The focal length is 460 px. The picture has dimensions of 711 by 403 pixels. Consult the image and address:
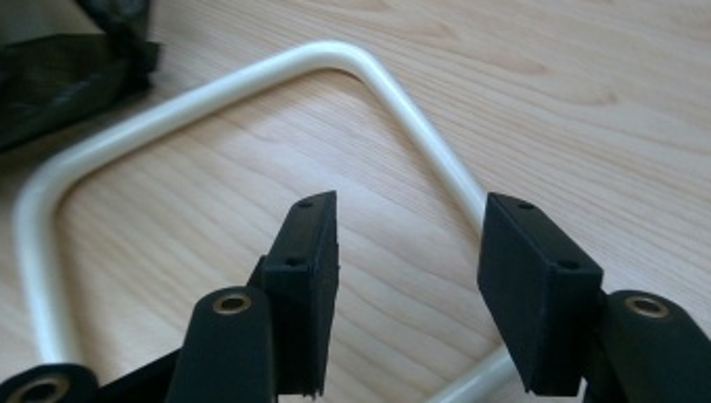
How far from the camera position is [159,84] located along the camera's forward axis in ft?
0.718

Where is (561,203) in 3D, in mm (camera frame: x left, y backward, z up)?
(-82, -179, -1)

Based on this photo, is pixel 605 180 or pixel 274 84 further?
pixel 274 84

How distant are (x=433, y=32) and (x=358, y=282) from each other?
130 millimetres

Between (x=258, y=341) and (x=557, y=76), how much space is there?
195 millimetres

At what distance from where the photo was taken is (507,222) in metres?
0.089

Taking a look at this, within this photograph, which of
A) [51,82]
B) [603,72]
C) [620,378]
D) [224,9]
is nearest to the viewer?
[620,378]

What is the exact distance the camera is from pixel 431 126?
0.190 meters

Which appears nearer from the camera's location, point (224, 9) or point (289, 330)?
point (289, 330)

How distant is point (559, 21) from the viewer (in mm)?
221

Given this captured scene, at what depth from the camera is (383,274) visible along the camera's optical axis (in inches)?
6.72

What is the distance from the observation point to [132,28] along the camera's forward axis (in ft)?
0.606

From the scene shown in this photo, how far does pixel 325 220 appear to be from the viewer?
0.091m

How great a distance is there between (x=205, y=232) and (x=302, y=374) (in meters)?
0.118

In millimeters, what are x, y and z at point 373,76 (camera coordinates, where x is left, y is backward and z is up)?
(-8, -206, 57)

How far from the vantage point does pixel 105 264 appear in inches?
7.07

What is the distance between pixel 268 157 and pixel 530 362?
0.474ft

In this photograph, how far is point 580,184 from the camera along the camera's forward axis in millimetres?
182

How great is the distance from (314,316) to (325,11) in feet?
0.644

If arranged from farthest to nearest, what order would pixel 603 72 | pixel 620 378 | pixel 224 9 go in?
pixel 224 9 > pixel 603 72 > pixel 620 378

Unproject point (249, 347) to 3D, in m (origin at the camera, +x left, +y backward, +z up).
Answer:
(0.014, -0.061, -0.020)

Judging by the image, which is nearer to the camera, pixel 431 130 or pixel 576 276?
pixel 576 276

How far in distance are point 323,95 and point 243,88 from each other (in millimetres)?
35
